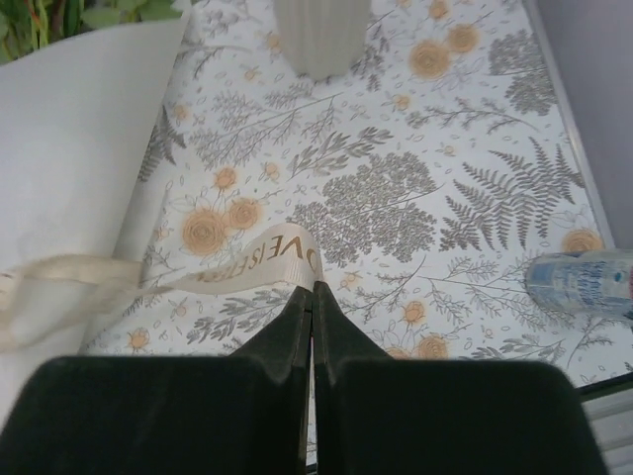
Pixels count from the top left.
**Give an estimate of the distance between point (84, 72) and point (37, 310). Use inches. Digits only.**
7.2

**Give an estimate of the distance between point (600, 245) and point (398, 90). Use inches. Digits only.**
9.8

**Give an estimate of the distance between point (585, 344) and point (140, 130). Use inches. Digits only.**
17.7

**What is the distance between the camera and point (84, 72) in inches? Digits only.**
11.5

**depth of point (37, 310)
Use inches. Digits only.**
11.4

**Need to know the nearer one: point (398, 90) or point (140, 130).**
point (140, 130)

